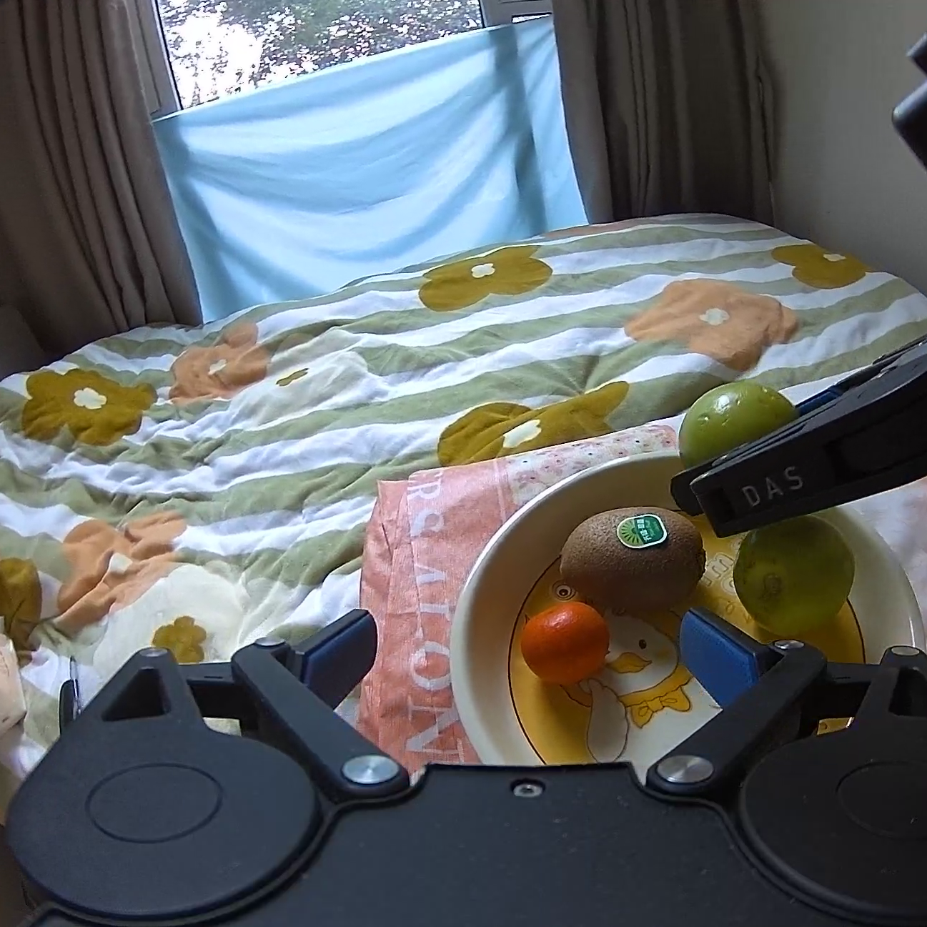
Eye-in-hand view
To put the kiwi at the image centre by turning the camera, should the camera turn right or left?
=> right
To hold on to the kiwi for as long as possible while panning, which way should the camera go, left or right?
=> right
